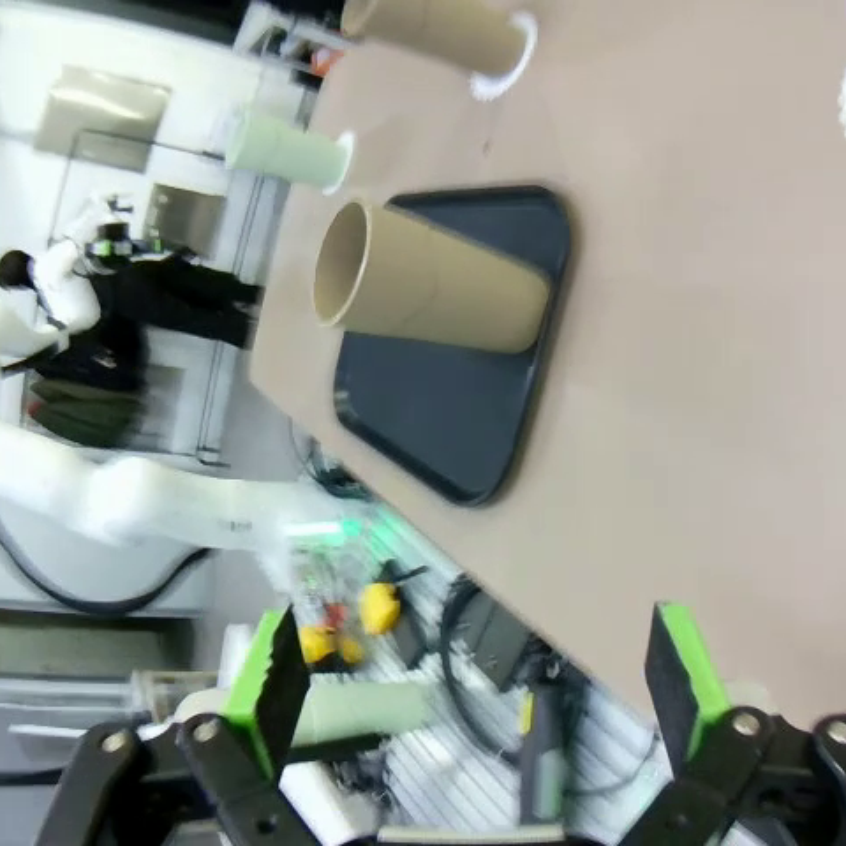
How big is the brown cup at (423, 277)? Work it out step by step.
Real size ~ 16.7 cm
Edges: (317, 259), (546, 299)
Size in pixels = sqrt((546 - 317)**2 + (299 - 259)**2) = 232 px
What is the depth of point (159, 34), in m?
3.19
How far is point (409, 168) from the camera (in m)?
0.67
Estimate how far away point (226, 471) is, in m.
4.11
